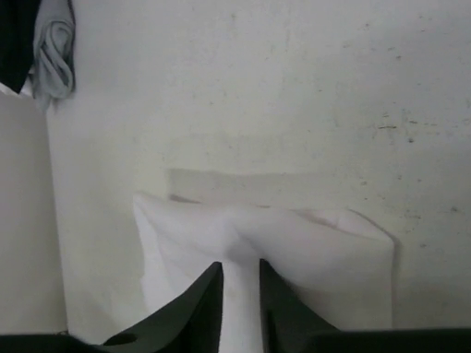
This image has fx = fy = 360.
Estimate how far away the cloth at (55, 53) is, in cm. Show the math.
Actual span: about 4.3 cm
Endpoints: (34, 53), (72, 53)
Span in pixels = 72 - 34 = 38 px
Depth = focal length * actual span / span in pixels = 360 * 4.3 / 38 = 40.7 cm
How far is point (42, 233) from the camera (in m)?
0.655
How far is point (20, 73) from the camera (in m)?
0.415
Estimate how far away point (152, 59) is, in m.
0.245
